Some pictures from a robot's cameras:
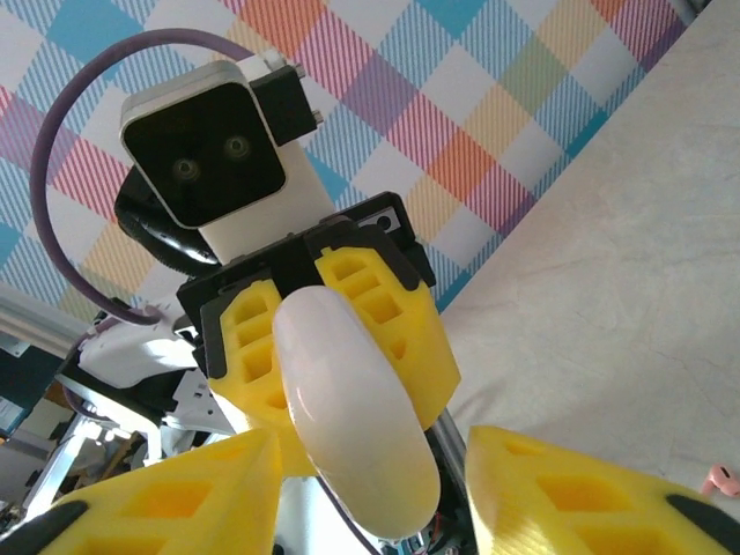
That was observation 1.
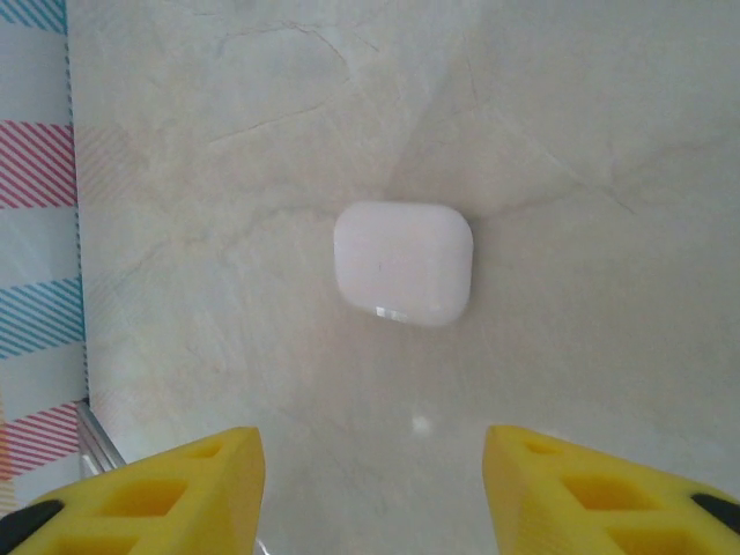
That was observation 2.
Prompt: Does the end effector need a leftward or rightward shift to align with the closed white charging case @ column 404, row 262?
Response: right

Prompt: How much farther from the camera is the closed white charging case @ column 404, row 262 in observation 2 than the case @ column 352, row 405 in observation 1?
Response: 77 mm

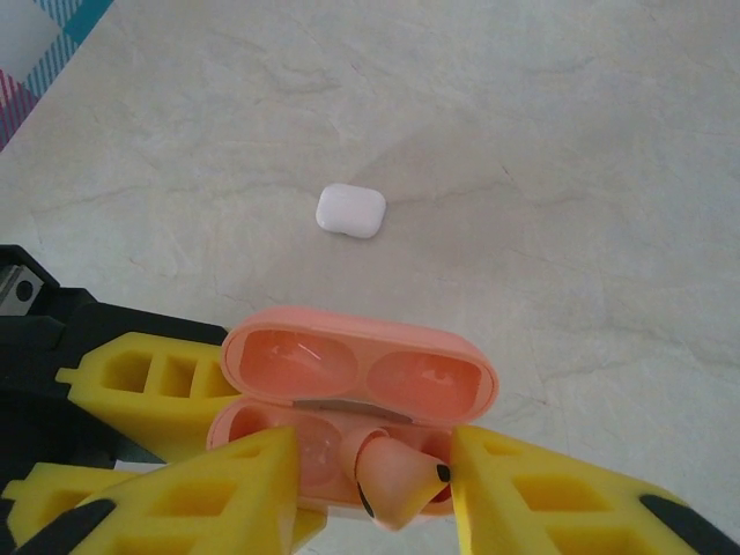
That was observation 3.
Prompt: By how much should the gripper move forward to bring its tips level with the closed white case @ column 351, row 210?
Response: 316 mm

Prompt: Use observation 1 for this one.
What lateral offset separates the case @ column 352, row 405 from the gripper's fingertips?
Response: left: 4 mm

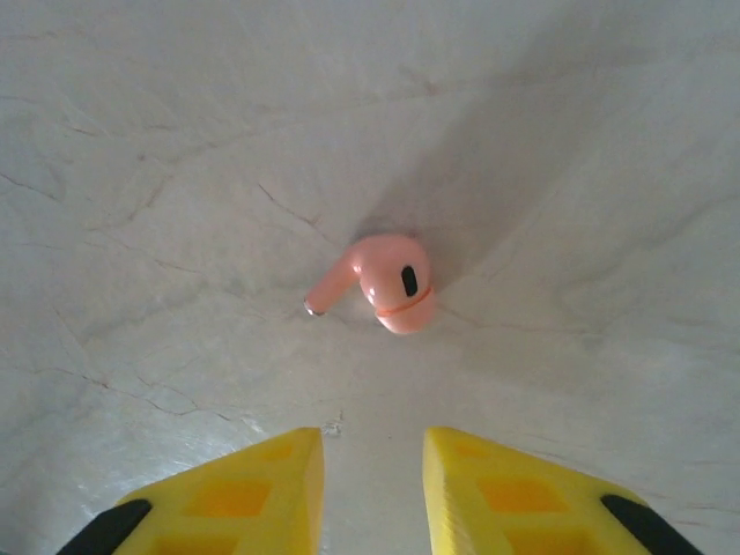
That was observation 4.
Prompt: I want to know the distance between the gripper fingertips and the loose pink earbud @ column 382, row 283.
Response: 34 mm

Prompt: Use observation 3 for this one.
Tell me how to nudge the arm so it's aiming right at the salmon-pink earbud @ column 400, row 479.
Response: right: 5 mm, down: 0 mm

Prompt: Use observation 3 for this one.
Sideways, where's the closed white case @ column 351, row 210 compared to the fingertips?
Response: left: 15 mm

